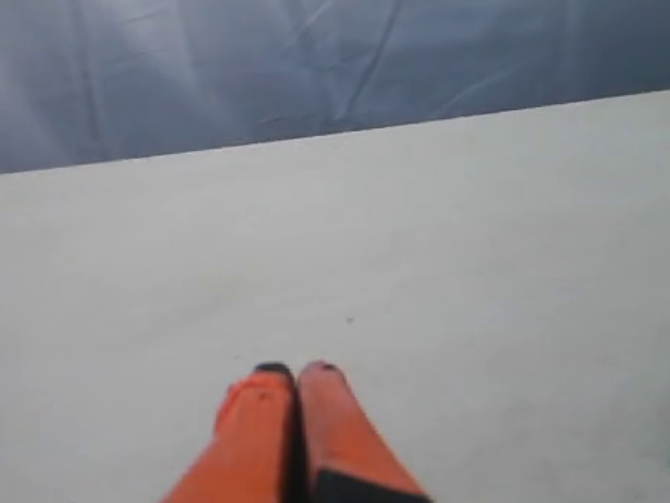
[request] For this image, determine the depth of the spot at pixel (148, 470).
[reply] Maybe 0.439 m.
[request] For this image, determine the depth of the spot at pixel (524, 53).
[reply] Maybe 0.825 m.
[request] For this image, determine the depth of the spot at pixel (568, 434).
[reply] Maybe 0.452 m.
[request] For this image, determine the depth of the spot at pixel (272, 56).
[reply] Maybe 0.789 m.
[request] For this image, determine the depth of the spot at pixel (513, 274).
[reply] Maybe 0.554 m.
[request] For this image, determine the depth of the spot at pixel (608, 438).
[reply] Maybe 0.449 m.
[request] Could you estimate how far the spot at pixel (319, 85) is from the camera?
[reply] Its depth is about 0.821 m.
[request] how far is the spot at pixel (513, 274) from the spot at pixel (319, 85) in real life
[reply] Around 0.366 m, point to point.
